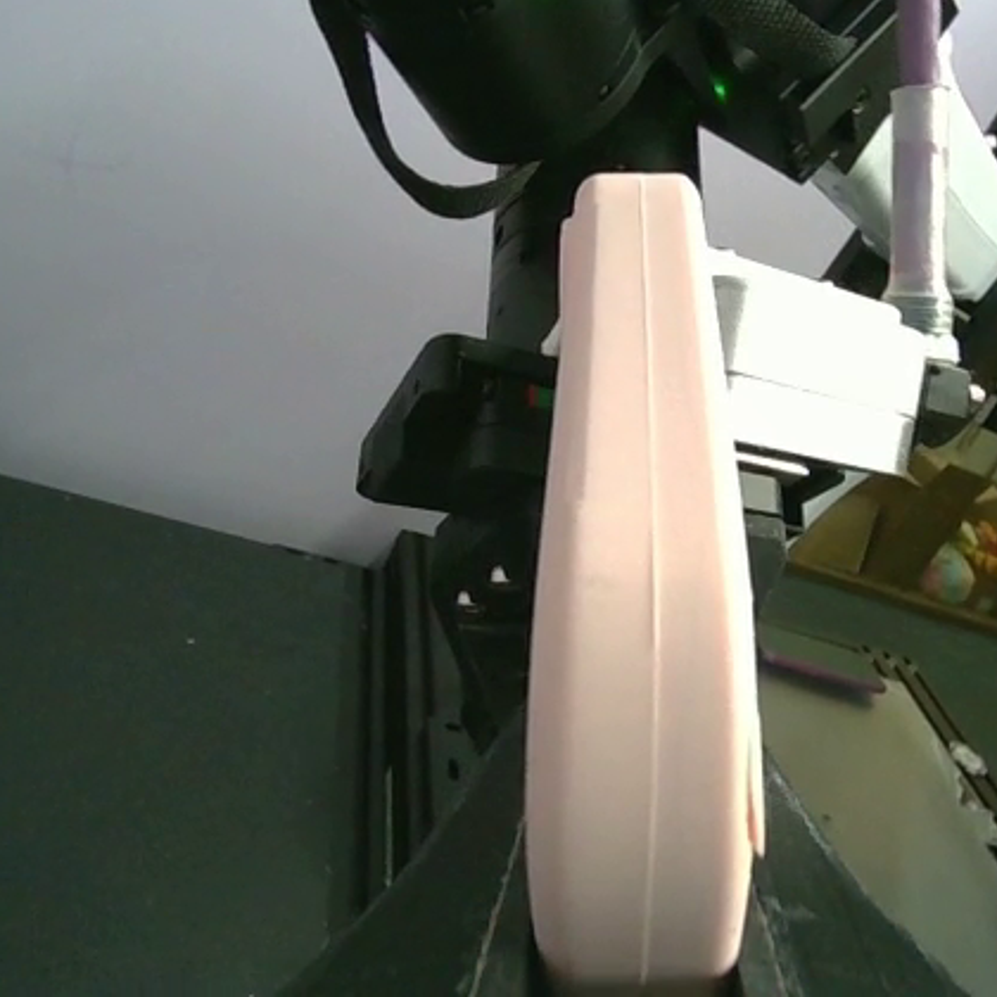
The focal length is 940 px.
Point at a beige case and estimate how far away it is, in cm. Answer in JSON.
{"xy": [644, 782], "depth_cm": 5.4}
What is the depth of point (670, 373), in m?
0.074
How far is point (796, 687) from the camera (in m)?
0.843
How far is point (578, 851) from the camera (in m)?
0.053
